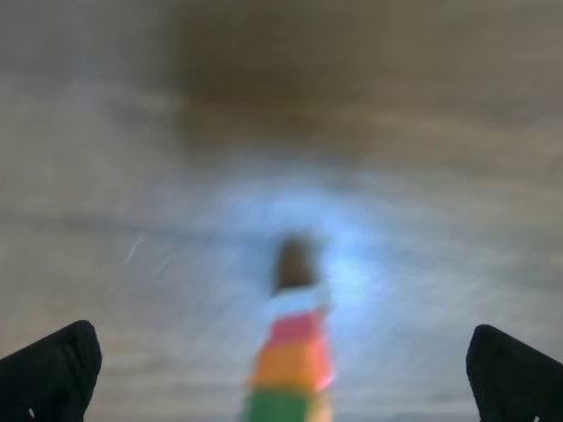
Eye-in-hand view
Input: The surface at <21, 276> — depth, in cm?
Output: about 23.4 cm
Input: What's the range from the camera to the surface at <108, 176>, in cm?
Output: about 21.4 cm
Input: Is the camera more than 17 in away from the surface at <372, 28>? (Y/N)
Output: N
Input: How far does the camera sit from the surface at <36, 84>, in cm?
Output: about 20.6 cm
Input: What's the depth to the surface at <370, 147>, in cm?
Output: about 19.8 cm
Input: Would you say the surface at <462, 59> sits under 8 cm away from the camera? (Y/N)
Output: N
